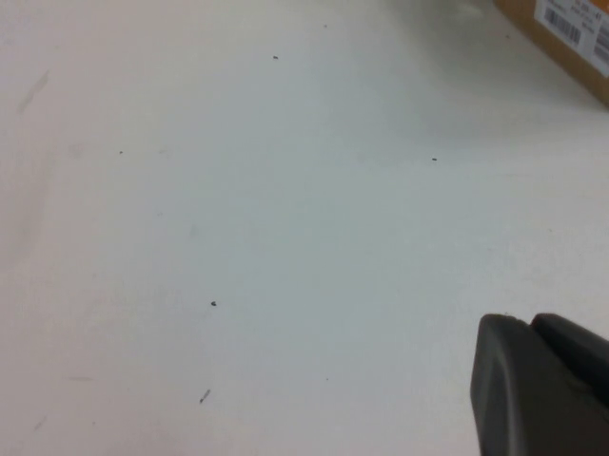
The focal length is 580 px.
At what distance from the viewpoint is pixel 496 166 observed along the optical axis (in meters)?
0.36

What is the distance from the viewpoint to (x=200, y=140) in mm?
400

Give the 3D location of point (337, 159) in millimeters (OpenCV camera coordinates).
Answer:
(24, -53, 374)

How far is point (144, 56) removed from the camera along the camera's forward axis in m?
0.49

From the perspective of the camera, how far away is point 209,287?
0.30 metres

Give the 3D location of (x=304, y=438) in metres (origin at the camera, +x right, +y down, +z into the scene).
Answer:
(0.001, 0.082, 0.240)

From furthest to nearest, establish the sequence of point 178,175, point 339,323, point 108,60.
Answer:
point 108,60
point 178,175
point 339,323

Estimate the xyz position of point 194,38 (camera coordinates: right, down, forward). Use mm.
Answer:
(-94, -179, 513)

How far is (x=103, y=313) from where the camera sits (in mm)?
296

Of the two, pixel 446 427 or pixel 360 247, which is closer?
pixel 446 427

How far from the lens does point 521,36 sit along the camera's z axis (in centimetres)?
47.9

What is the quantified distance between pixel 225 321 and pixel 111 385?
0.193ft

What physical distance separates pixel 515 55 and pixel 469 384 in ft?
1.00

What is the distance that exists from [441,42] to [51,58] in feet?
1.09

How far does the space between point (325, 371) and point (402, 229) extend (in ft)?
0.33

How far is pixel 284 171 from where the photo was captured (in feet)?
1.21

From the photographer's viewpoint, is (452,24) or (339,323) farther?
(452,24)

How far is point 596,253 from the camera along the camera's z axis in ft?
0.99

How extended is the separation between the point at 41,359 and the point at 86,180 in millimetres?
137

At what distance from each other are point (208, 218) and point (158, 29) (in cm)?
27.2

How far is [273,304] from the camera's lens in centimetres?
29.2

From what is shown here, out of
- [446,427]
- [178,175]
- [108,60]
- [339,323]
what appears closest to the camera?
[446,427]

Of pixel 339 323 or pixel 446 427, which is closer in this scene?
pixel 446 427
